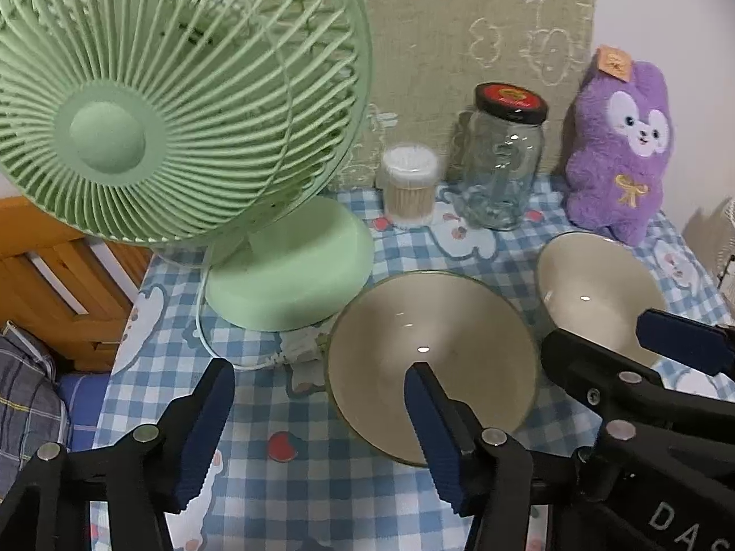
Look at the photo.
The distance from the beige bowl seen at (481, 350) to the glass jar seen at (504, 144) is 18.2 cm.
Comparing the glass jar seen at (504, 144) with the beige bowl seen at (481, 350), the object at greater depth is the glass jar.
